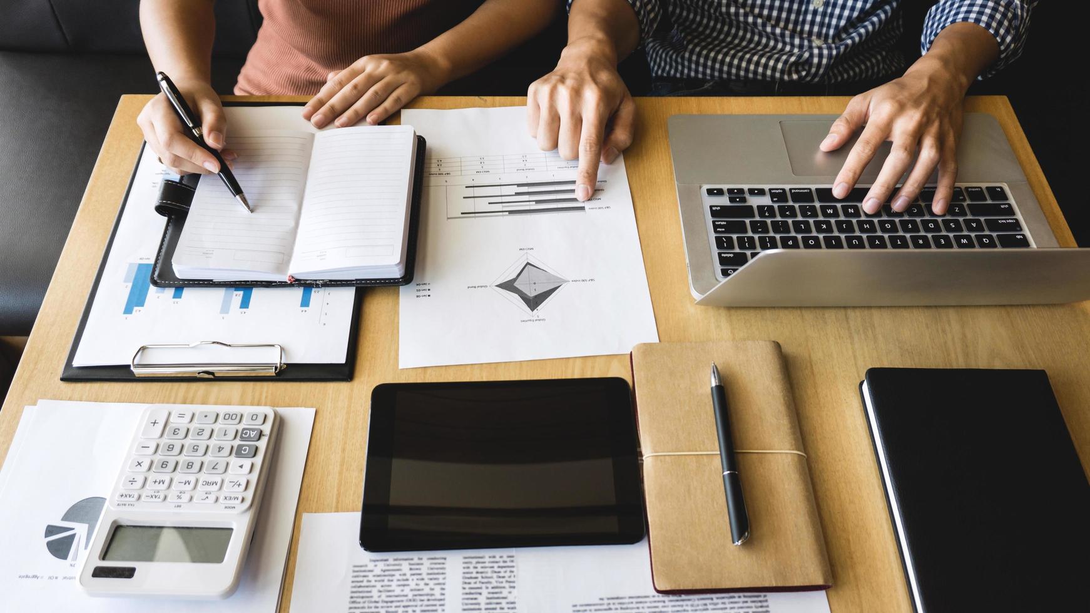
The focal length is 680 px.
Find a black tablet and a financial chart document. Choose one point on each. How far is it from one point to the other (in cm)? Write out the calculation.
Black tablet: at (502, 465), depth ≈ 49.3 cm
Financial chart document: at (199, 306), depth ≈ 56.8 cm
Offset across the image ≈ 28.0 cm
Depth offset = 56.8 − 49.3 = 7.5 cm
Distance = √(offset across the image² + depth offset²) = √(28.0² + 7.5²) = 29.0 cm
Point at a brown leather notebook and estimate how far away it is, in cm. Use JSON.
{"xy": [702, 471], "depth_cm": 48.6}
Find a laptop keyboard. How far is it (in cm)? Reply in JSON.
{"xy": [851, 226], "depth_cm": 59.5}
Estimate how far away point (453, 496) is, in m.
0.483
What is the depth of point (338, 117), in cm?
68.3
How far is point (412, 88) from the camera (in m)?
0.712
